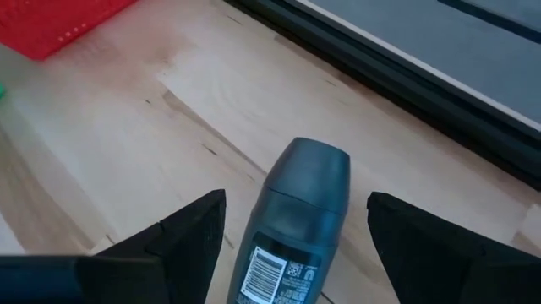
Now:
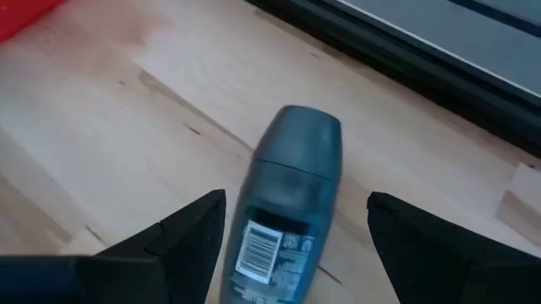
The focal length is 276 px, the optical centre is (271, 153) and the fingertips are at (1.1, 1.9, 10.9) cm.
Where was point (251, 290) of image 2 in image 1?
out of view
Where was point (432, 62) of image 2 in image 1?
[433, 90]
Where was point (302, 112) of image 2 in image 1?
[312, 146]
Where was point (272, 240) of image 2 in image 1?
[276, 267]
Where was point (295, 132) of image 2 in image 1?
[304, 164]
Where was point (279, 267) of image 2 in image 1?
[282, 293]
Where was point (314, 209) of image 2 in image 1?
[319, 240]
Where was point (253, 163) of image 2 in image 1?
[264, 189]
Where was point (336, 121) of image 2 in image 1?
[346, 156]
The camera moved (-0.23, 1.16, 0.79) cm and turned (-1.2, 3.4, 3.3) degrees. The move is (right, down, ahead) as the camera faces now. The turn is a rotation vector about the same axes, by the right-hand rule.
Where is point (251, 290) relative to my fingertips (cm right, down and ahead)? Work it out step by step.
Match in image 1: out of view, so can't triangulate
Depth by eye ≈ 11.4 cm
Right of the camera = (x - centre x) * depth / focal length = (251 - 271) * 11.4 / 276 = -0.8 cm
Down from the camera = (y - centre y) * depth / focal length = (290 - 153) * 11.4 / 276 = 5.7 cm
From the fingertips = (right, down, depth) - fingertips = (-0.8, 5.7, 11.4) - (1.1, 1.9, 10.9) = (-1.9, 3.8, 0.5) cm
Between the fingers? no
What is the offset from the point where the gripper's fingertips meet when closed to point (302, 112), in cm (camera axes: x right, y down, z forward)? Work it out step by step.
Match in image 1: (312, 146)
Lens distortion: small
Corrected for the turn = (312, 146) rotated by (1.2, -3.4, -3.3) degrees = (295, 138)
Shift in y = 138 - 112 = 26 px
Pixels from centre = 138 - 153 = -15 px
Depth = (focal length * move down - pixels from centre * move ahead) / shift = (276 * 1.16 - (-15) * 0.79) / 26 = (320.16 - (-11.85)) / 26 = 332.01 / 26 = 12.8 cm
Right of the camera = (x - centre x) * depth / focal length = (302 - 271) * 12.8 / 276 = 1.4 cm
Down from the camera = (y - centre y) * depth / focal length = (112 - 153) * 12.8 / 276 = -1.9 cm
From the fingertips = (right, down, depth) - fingertips = (1.4, -1.9, 12.8) - (1.1, 1.9, 10.9) = (0.3, -3.8, 1.9) cm
Between the fingers? no
